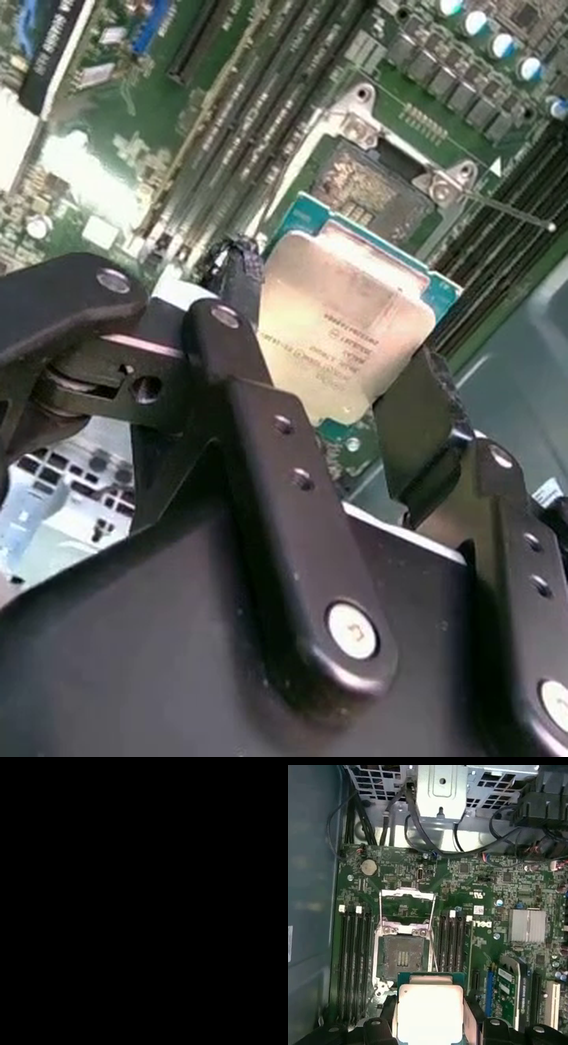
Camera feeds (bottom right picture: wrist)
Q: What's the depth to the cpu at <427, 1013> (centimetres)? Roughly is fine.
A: It's 15 cm away.
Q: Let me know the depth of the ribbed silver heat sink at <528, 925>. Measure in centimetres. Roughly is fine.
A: 30 cm or so.
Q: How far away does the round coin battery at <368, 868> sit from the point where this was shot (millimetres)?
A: Close to 291 mm.
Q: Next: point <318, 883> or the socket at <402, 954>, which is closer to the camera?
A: Pretty sure it's point <318, 883>.
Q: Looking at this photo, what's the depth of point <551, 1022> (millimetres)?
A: I'd say 300 mm.
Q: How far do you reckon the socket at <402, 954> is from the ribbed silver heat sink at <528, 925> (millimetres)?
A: It comes to 167 mm.
